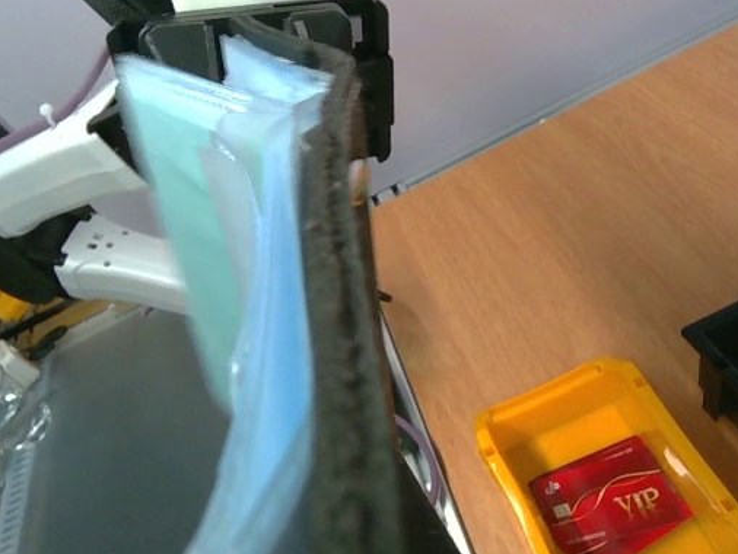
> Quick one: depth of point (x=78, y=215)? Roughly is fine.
48 centimeters
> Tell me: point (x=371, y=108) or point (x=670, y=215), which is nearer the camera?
point (x=371, y=108)
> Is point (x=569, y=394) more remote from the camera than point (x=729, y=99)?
no
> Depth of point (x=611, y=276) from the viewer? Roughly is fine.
55 centimeters
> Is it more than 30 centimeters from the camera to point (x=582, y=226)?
yes
